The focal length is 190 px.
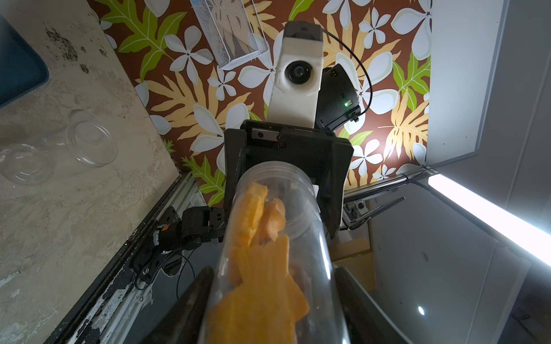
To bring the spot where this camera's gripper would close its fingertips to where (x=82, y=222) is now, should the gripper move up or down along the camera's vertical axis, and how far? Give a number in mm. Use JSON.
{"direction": "down", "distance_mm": 36}

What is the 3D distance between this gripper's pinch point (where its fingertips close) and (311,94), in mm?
138

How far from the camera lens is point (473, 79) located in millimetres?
704

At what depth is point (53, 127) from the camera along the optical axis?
337 millimetres

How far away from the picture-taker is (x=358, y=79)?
25.66 inches

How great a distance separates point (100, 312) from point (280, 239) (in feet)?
1.438

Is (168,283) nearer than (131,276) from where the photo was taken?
No

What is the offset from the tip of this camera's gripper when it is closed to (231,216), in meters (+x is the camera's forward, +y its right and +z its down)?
(0.011, -0.023, -0.027)

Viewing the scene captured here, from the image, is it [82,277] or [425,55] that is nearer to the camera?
[82,277]

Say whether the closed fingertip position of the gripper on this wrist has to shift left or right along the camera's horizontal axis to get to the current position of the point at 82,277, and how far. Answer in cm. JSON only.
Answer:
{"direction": "left", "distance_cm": 31.8}

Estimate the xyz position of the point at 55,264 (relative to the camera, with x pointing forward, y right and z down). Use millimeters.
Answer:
(289, -329, 133)

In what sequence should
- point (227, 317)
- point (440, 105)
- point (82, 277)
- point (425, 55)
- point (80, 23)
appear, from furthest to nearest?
point (440, 105) > point (425, 55) > point (80, 23) > point (82, 277) > point (227, 317)

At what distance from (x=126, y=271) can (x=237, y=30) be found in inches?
25.64

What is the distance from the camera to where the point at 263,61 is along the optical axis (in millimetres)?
622

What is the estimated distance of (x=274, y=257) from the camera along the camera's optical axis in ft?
0.247

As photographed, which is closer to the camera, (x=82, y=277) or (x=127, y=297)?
(x=82, y=277)

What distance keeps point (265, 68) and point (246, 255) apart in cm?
65.0

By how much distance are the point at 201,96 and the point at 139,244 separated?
0.454 meters

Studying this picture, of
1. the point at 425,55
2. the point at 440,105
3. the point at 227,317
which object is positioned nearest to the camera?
the point at 227,317

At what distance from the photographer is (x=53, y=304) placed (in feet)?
0.905

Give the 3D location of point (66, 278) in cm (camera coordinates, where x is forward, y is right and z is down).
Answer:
(29.8, -32.2, 15.8)

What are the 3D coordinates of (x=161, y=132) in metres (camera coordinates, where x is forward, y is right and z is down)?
(0.702, -0.409, -0.127)

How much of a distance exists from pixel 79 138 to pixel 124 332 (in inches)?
13.32

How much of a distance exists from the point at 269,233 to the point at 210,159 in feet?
2.324

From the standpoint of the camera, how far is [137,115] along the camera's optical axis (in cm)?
55.4

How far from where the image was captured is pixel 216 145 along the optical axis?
72.5 cm

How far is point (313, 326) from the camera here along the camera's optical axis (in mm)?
60
